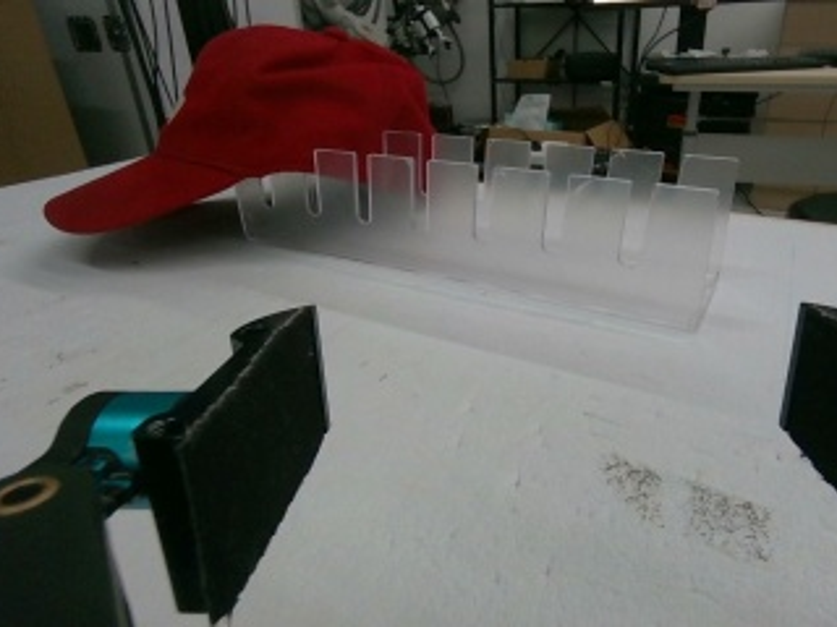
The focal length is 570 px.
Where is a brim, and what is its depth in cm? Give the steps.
Position in the image: (158, 186)
Endpoints: (55, 226), (203, 167)
Span in the image = sqrt((203 - 55)^2 + (226 - 167)^2) = 159 px
True span: about 9.2 cm
Distance = focal length * true span / span in the image = 570 * 9.2 / 159 = 33.0 cm
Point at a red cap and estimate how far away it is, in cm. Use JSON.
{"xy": [296, 90], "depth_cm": 34.5}
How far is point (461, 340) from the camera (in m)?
0.258
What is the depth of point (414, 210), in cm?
30.3
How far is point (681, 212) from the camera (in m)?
0.237
